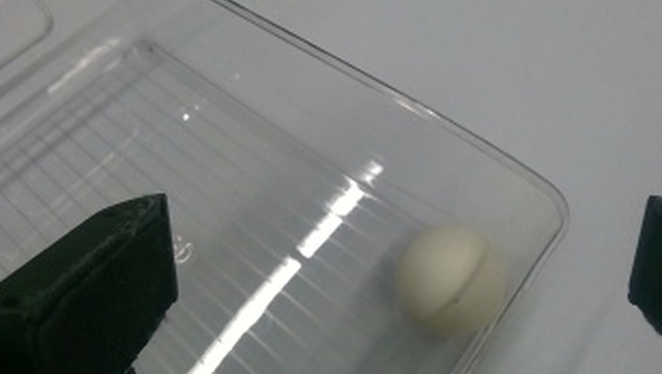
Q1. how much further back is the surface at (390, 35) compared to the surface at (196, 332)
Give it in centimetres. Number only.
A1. 6.7

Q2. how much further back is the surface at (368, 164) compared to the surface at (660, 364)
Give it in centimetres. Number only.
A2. 6.0

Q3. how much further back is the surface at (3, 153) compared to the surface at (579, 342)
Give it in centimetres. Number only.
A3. 8.5

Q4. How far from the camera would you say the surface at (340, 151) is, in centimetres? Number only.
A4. 24.0

